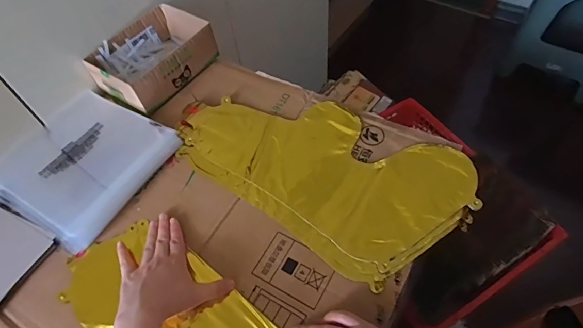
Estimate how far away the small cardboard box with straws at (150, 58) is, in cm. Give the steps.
Opposite edges: (107, 93), (200, 18)
True size ~ 20.9 cm
Apparent size = sqrt((200 - 107)**2 + (93 - 18)**2) = 119 px
Focal length ~ 390 px
Distance = focal length * true size / apparent size = 390 * 20.9 / 119 = 68.5 cm
